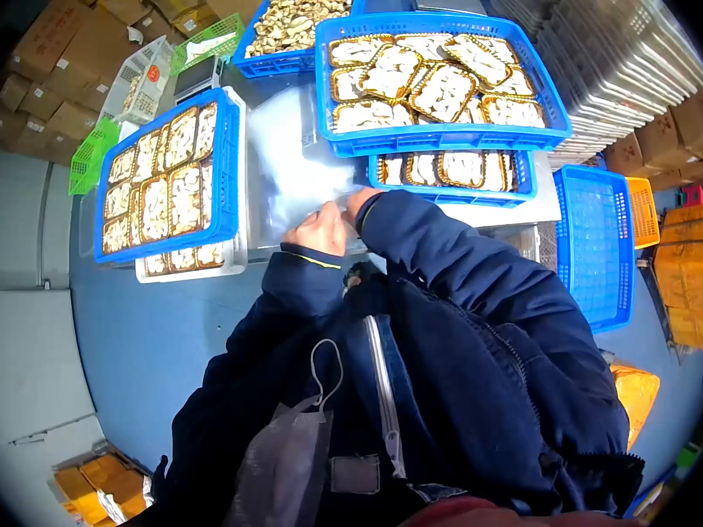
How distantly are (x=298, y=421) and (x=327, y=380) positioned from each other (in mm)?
45

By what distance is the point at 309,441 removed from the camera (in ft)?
0.510

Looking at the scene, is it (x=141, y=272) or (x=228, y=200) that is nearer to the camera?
(x=228, y=200)

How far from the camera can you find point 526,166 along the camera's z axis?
54.6 centimetres

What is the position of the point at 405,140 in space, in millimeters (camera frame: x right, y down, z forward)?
(119, -266, 536)

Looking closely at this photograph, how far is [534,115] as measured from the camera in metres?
0.502

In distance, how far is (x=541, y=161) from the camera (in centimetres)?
61.9

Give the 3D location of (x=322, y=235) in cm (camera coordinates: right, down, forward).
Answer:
(-3.8, -3.7, 35.5)

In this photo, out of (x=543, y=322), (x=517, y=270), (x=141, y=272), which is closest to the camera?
(x=543, y=322)

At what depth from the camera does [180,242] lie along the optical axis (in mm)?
558

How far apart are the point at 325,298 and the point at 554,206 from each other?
0.718 m

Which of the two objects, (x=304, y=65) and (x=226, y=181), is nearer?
(x=226, y=181)

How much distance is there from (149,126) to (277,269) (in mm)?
740

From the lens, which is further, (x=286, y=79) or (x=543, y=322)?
(x=286, y=79)

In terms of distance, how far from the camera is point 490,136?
506 mm

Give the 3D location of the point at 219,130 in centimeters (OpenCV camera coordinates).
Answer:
(-31.2, -31.9, 53.4)

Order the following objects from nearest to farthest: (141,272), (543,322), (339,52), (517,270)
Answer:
(543,322) → (517,270) → (339,52) → (141,272)

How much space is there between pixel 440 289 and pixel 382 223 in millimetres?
116

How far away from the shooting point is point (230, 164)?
59.2 cm

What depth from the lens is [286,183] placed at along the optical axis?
2.202ft

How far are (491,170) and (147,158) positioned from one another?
966 millimetres

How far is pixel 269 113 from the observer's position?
70.9cm

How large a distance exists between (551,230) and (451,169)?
0.704m
